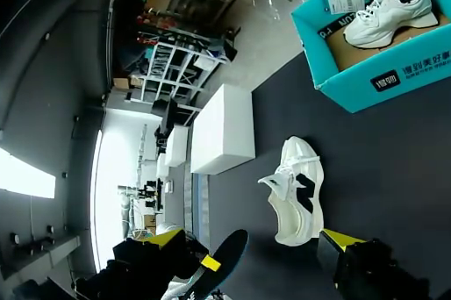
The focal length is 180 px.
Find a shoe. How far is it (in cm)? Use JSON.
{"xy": [297, 190], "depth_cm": 42.0}
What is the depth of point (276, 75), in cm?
64.5
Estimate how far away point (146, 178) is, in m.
3.68
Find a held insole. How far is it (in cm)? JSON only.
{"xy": [211, 284], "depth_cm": 30.8}
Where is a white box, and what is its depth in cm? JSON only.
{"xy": [223, 129], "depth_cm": 64.2}
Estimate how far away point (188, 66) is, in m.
3.54
